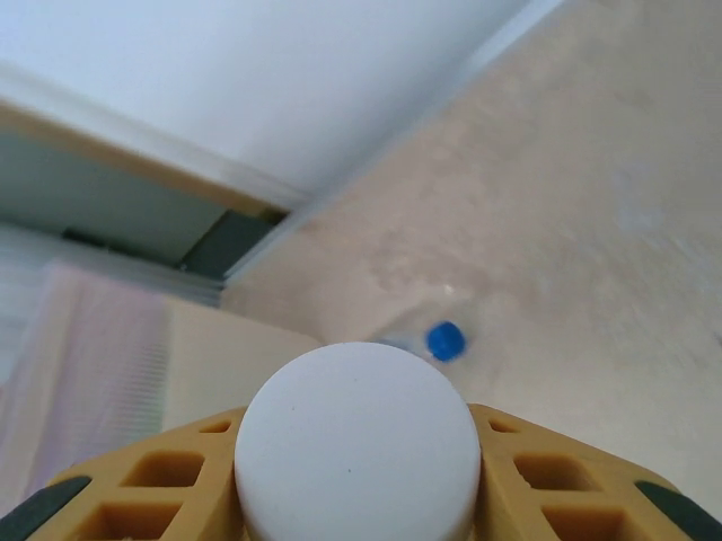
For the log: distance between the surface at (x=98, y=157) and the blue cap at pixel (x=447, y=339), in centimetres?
I'd say 62 cm.
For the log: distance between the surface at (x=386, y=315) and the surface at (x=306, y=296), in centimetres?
I'd say 18 cm.
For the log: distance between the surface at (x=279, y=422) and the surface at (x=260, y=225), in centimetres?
I'd say 85 cm.
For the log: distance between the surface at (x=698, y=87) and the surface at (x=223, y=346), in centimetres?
I'd say 45 cm.
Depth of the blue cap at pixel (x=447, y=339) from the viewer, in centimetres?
Close to 37 cm.
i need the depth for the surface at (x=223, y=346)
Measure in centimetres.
I'd estimate 46 cm.
